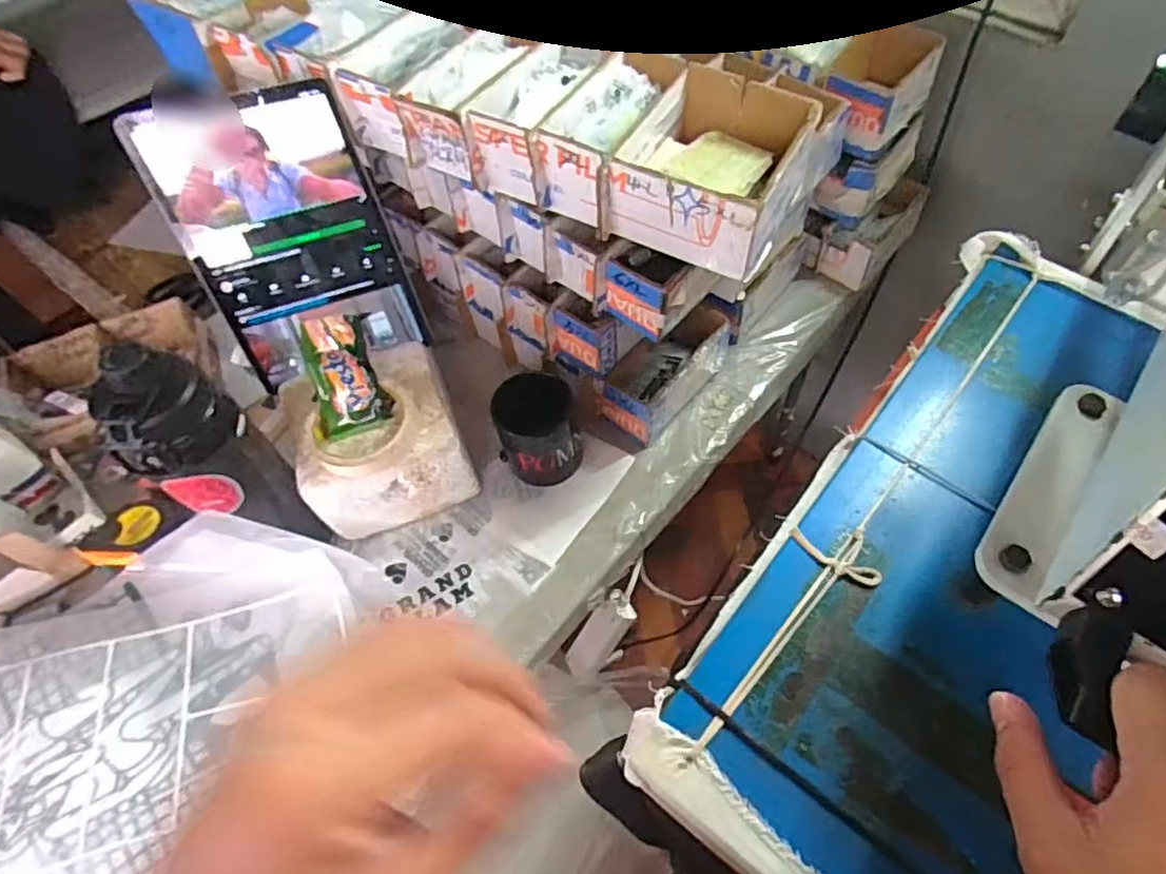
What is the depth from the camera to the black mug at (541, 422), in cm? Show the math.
Opposite edges: (535, 371), (535, 486)
Actual span across the view ~ 11.7 cm
Apparent span = 486 - 371 = 115 px
Focal length ~ 660 px
Distance from the camera = focal length * actual span / apparent span = 660 * 11.7 / 115 = 67.1 cm
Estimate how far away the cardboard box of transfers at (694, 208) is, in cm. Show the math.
Opposite edges: (754, 81), (684, 262)
Actual span across the view ~ 16.7 cm
Apparent span = sqrt((754 - 684)**2 + (262 - 81)**2) = 194 px
Distance from the camera = focal length * actual span / apparent span = 660 * 16.7 / 194 = 56.8 cm
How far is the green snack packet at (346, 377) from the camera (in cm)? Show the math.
Opposite edges: (331, 314), (358, 433)
Actual span across the view ~ 10.9 cm
Apparent span = sqrt((358 - 331)**2 + (433 - 314)**2) = 122 px
Distance from the camera = focal length * actual span / apparent span = 660 * 10.9 / 122 = 59.0 cm
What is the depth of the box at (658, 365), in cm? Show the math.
Opposite edges: (725, 305), (612, 424)
Actual span across the view ~ 18.3 cm
Apparent span = sqrt((725 - 612)**2 + (424 - 305)**2) = 164 px
Distance from the camera = focal length * actual span / apparent span = 660 * 18.3 / 164 = 73.6 cm
